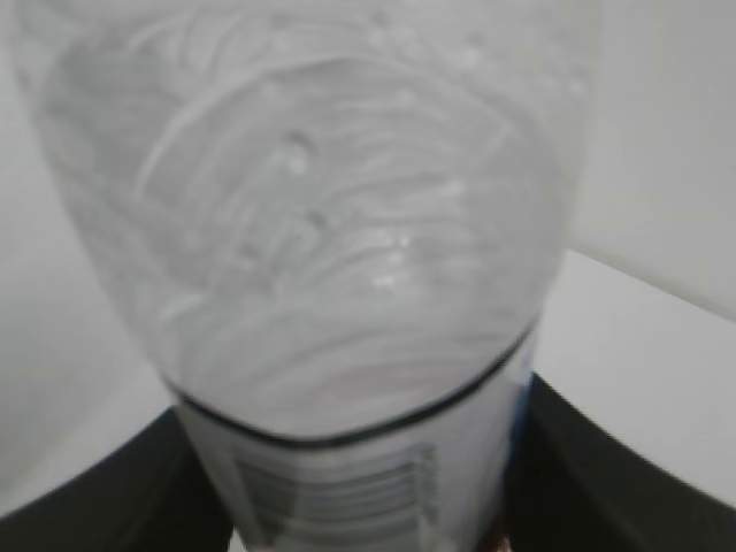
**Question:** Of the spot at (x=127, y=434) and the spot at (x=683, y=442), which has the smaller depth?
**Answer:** The spot at (x=127, y=434)

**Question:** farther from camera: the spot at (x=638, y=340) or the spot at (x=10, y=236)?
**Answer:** The spot at (x=638, y=340)

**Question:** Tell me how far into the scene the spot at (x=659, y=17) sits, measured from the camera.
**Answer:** Approx. 364mm

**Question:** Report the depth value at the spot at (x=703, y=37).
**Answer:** Approx. 362mm

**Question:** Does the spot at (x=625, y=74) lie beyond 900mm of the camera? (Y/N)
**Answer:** N

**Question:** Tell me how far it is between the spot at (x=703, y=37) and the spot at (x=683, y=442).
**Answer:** Approx. 254mm

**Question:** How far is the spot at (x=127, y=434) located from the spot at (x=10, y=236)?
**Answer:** Approx. 149mm

